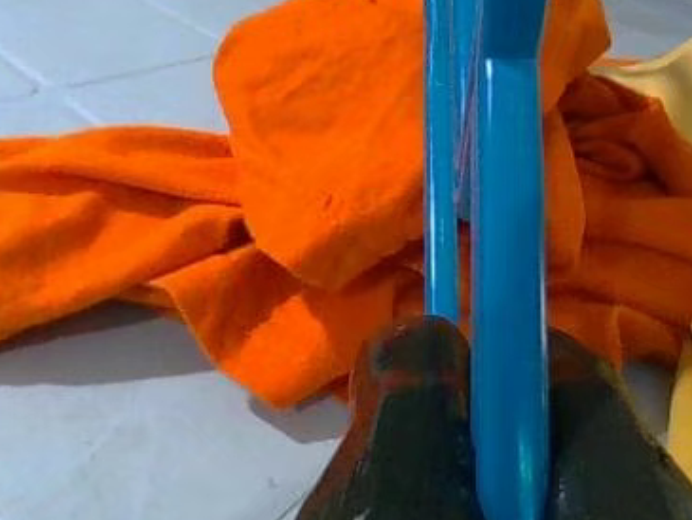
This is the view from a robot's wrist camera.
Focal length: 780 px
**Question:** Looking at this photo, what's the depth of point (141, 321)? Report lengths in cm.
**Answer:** The depth is 21.3 cm.

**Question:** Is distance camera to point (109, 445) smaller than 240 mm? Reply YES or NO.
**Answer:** YES

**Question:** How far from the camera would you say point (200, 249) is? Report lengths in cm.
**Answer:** Its depth is about 20.4 cm.

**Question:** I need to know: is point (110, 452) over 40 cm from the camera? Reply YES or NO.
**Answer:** NO

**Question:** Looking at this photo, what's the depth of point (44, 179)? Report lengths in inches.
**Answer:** Roughly 8.5 in from the viewpoint.

